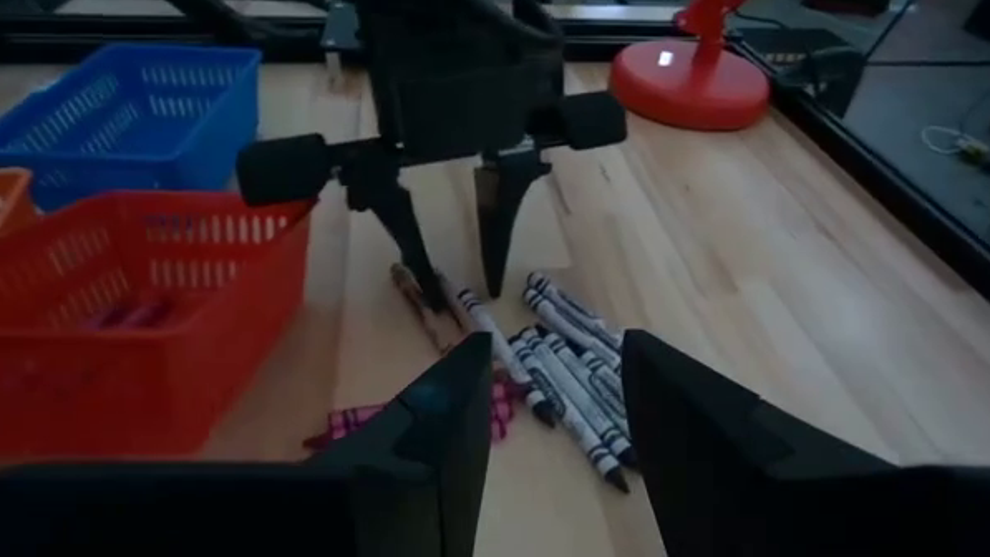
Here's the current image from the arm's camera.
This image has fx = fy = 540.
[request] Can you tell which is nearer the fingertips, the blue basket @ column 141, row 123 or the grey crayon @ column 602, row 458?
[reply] grey crayon
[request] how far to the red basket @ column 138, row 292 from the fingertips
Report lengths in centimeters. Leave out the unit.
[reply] 27.2
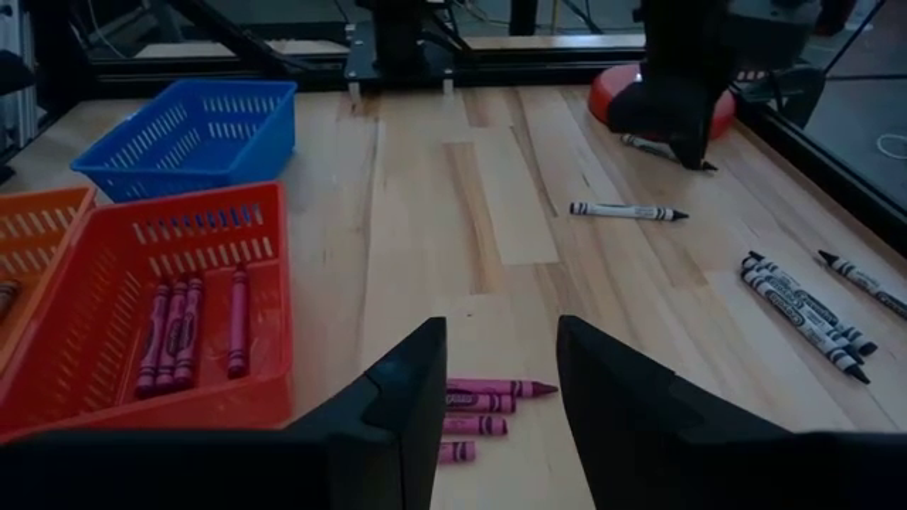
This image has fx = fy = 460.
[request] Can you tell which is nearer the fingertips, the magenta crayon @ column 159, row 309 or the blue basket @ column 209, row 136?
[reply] magenta crayon
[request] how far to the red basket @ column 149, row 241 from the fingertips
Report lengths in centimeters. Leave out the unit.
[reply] 27.3
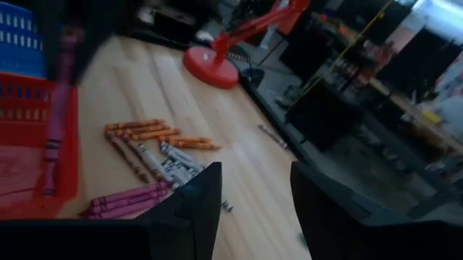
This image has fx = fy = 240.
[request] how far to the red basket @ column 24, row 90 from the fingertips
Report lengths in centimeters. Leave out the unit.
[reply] 27.2
